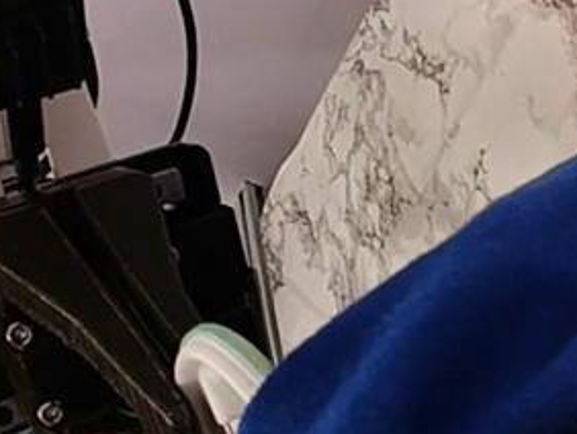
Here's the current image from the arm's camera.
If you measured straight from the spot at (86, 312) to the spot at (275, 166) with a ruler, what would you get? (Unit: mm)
570 millimeters

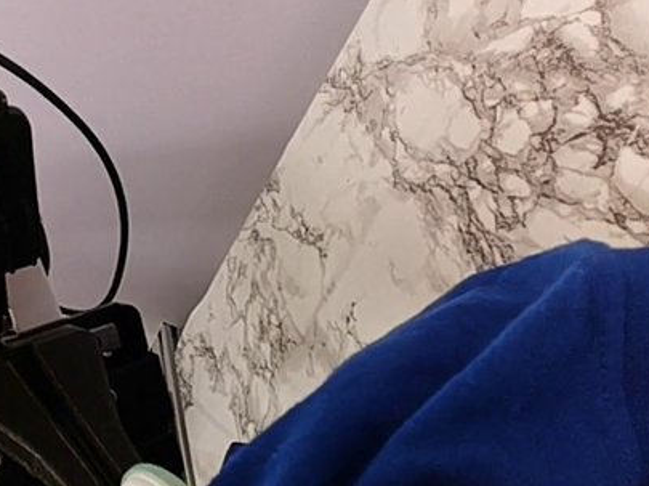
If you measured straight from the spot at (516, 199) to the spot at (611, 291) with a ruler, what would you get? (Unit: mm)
182 millimeters

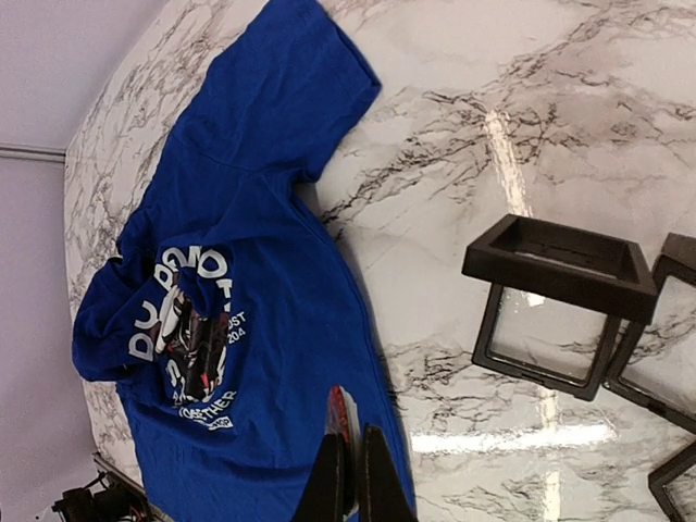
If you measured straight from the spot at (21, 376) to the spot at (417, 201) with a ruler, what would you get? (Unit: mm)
869 millimeters

